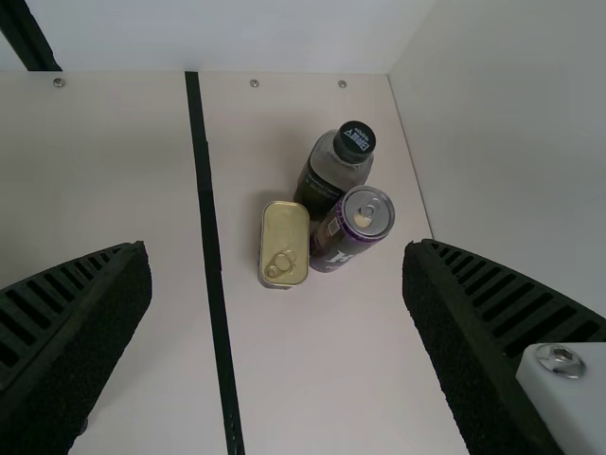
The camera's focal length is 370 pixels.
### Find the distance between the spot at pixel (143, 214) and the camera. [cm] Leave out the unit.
45.3

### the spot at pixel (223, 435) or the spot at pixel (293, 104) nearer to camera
spot at pixel (223, 435)

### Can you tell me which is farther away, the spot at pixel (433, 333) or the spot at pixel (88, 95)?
spot at pixel (88, 95)

